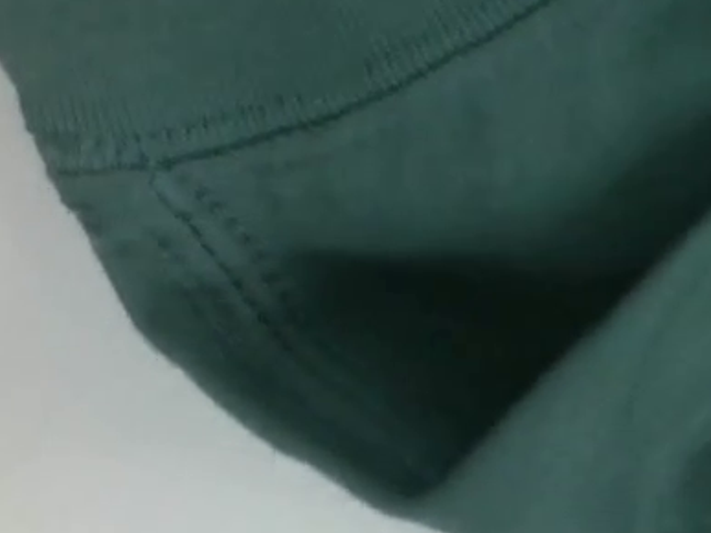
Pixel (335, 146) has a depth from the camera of 169 millimeters.
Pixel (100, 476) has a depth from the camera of 198 millimeters.
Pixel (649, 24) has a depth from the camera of 158 millimeters.
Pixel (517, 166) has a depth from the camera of 166 millimeters.
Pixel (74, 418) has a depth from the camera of 197 millimeters.
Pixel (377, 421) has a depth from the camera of 180 millimeters.
